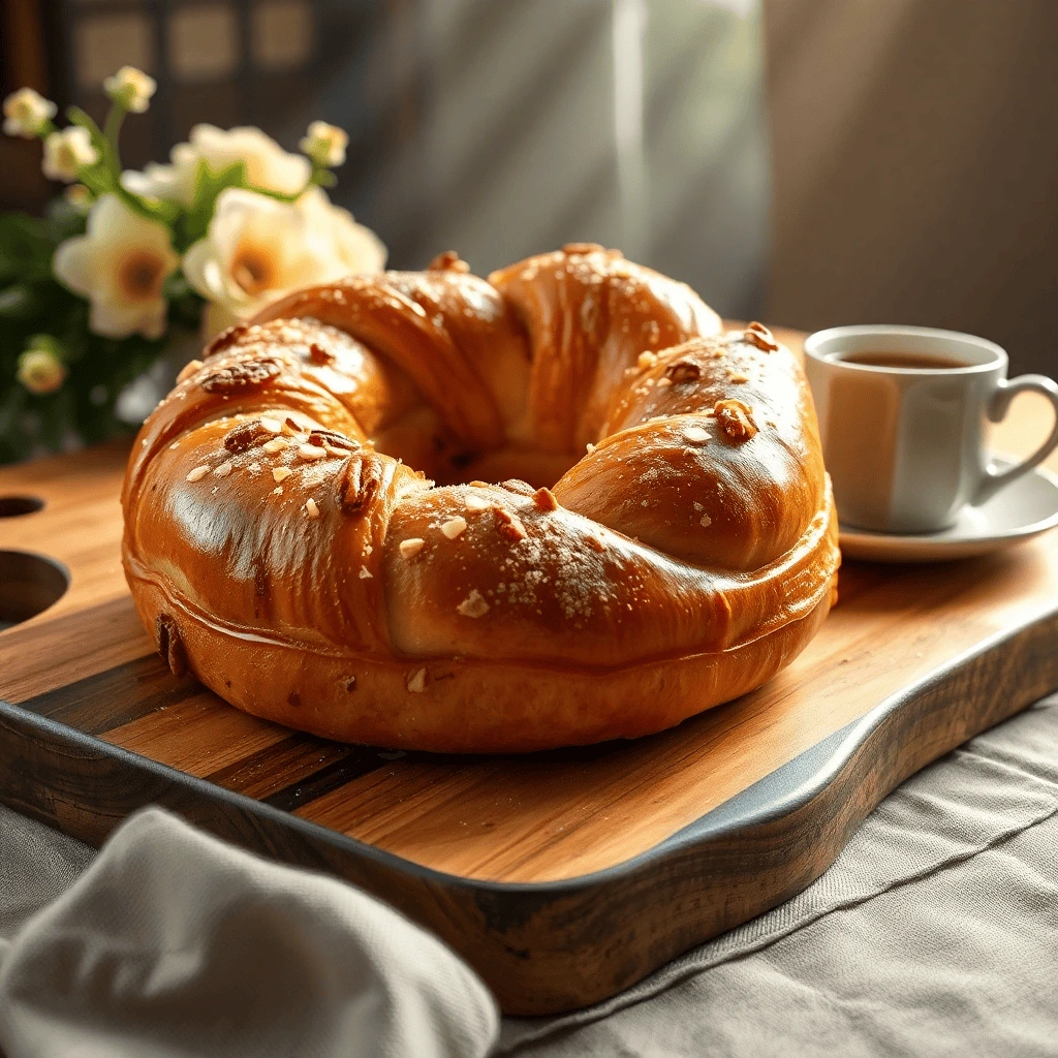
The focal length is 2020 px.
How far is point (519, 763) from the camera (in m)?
0.66
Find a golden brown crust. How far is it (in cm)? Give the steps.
Position in the image: (483, 563)
Edge pixels: (128, 521), (827, 494)
Size in the image = √((827 - 128)² + (521 - 494)²) = 700 px
Actual size ≈ 23.3 cm
Distance = focal length · actual size / size in the image = 2020 · 23.3 / 700 = 67.2 cm
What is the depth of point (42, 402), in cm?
96.4
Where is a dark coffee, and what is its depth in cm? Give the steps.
Position in the image: (906, 361)
Edge pixels: (837, 358), (970, 365)
Size in the image = √((970 - 837)² + (365 - 358)²) = 133 px
Actual size ≈ 5.5 cm
Distance = focal length · actual size / size in the image = 2020 · 5.5 / 133 = 83.5 cm
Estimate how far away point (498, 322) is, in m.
0.81
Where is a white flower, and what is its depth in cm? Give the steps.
Position in the image: (275, 251)
Edge pixels: (184, 270), (372, 234)
Size in the image = √((372 - 184)² + (270 - 234)²) = 191 px
Actual size ≈ 8.8 cm
Distance = focal length · actual size / size in the image = 2020 · 8.8 / 191 = 93.1 cm
